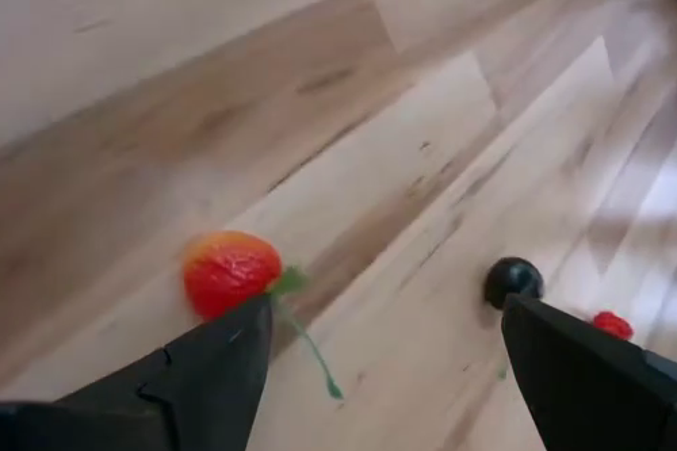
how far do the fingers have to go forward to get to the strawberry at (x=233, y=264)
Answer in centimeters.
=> around 0.9 cm
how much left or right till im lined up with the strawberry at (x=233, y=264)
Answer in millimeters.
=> left by 43 mm
